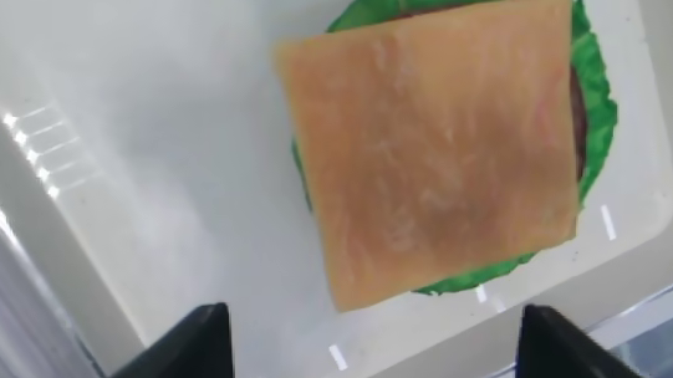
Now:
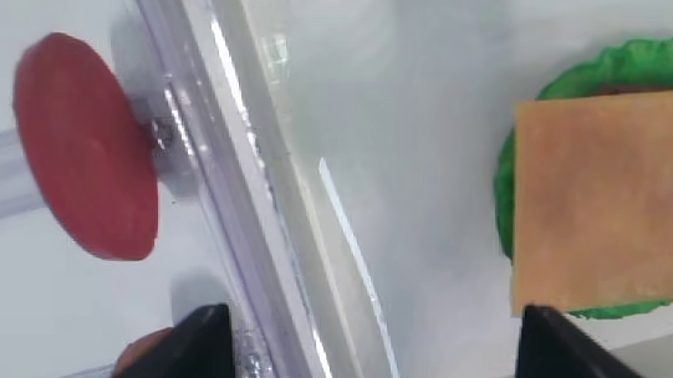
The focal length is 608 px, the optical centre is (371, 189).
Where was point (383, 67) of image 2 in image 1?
[132, 29]
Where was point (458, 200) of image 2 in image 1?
[267, 182]
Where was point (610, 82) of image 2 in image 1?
[405, 9]
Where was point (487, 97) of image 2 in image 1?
[274, 51]
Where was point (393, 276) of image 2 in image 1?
[207, 287]
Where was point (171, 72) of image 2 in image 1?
out of view
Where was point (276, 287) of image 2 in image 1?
[54, 329]
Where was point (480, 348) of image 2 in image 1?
[333, 351]
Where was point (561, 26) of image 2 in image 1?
out of view
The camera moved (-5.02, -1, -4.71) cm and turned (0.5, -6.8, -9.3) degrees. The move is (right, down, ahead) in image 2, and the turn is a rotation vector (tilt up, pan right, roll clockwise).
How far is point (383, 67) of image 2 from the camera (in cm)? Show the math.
Match in image 1: (132, 29)
Lens distortion: small
With the camera's turn undone = (132, 29) rotated by (-0.5, 6.8, 9.3) degrees = (239, 11)
Disparity in x = 239 - 383 = -144 px
Pixels from centre = 239 - 371 = -132 px
Depth = (focal length * move right - pixels from centre * move ahead) / disparity = (608 * (-5.02) - (-132) * (-4.71)) / (-144) = (-3052.16 - 621.72) / (-144) = -3673.88 / (-144) = 25.5 cm
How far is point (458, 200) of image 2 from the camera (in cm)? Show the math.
Match in image 1: (267, 182)
Lens distortion: small
With the camera's turn undone = (267, 182) rotated by (-0.5, 6.8, 9.3) degrees = (342, 177)
Disparity in x = 342 - 458 = -116 px
Pixels from centre = 342 - 371 = -29 px
Depth = (focal length * move right - pixels from centre * move ahead) / disparity = (608 * (-5.02) - (-29) * (-4.71)) / (-116) = (-3052.16 - 136.59) / (-116) = -3188.75 / (-116) = 27.5 cm
